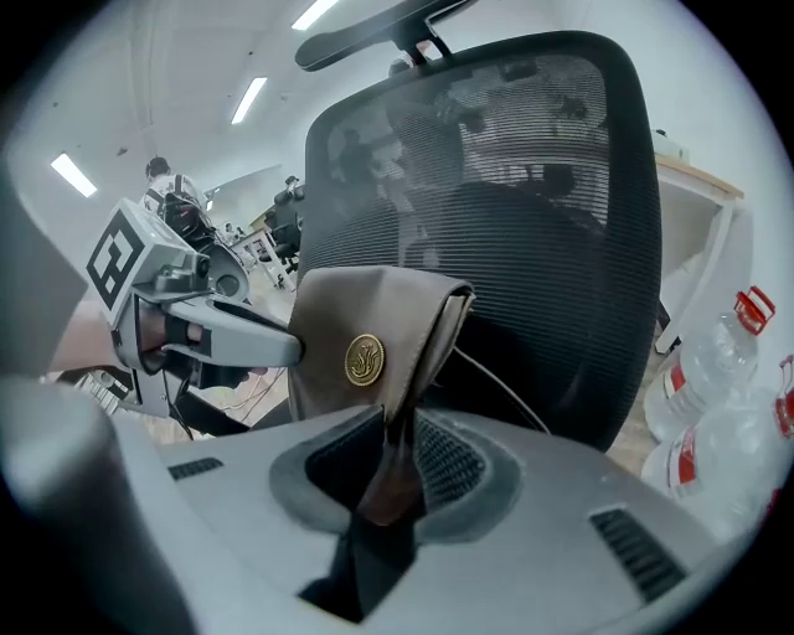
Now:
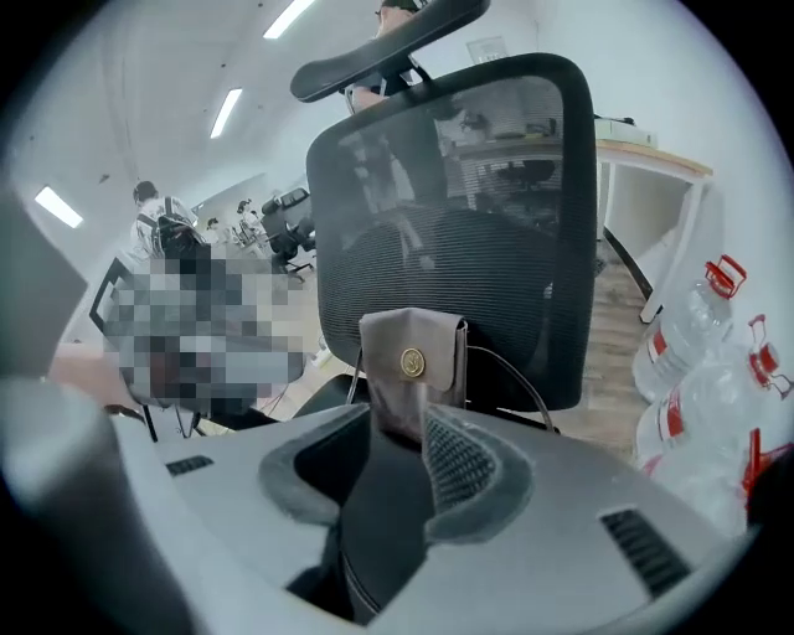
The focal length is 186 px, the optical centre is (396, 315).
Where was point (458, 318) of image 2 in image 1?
moved
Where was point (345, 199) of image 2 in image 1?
[343, 178]
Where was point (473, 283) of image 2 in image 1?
[490, 288]
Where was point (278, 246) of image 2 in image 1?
[286, 237]
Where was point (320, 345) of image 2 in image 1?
hidden
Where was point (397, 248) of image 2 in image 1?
[395, 236]
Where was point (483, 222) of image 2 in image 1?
[509, 208]
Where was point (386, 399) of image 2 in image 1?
hidden
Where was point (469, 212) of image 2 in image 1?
[491, 195]
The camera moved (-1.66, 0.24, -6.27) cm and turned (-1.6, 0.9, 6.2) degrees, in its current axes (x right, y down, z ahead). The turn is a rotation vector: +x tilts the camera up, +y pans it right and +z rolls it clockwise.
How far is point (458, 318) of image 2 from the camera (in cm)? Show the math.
Match in image 1: it moved, so can't triangulate
Depth ≈ 21.3 cm
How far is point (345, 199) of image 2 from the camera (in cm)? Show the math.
Match in image 1: (343, 178)
Lens distortion: too large to triangulate
Depth ≈ 29.9 cm
